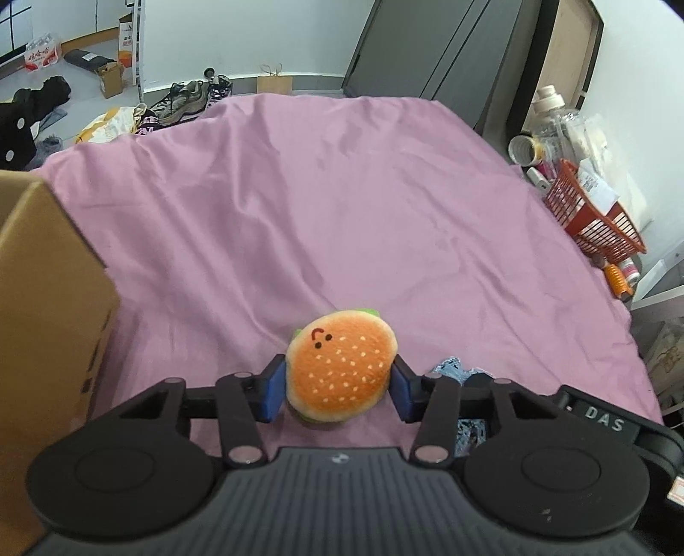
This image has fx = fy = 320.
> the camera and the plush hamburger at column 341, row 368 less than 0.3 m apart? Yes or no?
Yes
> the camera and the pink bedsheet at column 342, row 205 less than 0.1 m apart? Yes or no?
No
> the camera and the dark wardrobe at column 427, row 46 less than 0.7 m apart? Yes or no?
No
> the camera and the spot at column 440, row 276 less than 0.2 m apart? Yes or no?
No
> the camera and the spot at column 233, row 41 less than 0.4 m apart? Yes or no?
No
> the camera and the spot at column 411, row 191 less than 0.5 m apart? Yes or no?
Yes
